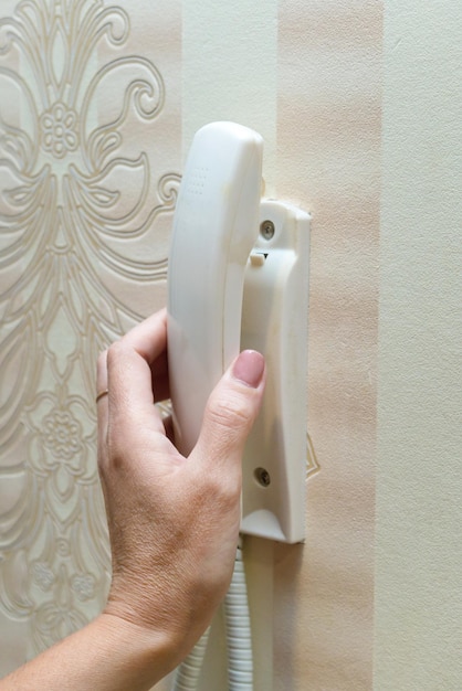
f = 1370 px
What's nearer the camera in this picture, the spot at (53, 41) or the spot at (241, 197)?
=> the spot at (241, 197)
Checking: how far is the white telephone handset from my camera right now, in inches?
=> around 28.5 inches
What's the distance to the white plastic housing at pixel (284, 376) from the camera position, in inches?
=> around 30.6 inches
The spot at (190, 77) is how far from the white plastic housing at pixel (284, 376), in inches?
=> around 7.6 inches
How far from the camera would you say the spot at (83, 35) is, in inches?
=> around 34.6 inches
